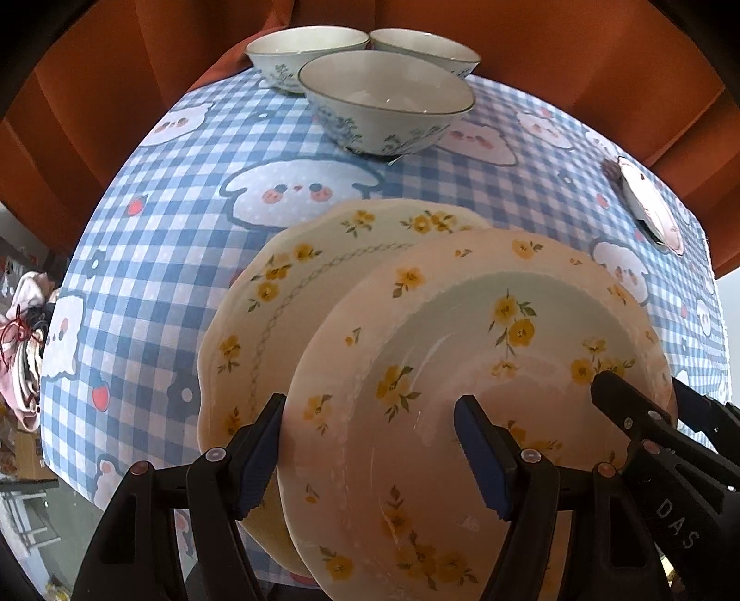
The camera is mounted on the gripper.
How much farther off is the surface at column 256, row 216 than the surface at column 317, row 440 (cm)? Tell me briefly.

The surface at column 256, row 216 sits 8 cm further back.

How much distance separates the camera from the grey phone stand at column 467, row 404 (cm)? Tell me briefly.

I can't find the grey phone stand in this picture.

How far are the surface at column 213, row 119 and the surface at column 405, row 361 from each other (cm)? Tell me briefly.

Around 31 cm.

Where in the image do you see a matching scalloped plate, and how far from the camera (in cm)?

column 286, row 295, 14 cm

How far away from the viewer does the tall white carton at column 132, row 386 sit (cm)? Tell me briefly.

I don't see the tall white carton anywhere in the frame.

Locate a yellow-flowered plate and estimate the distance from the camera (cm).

column 439, row 339, 12 cm

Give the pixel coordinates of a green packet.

I can't see the green packet here.

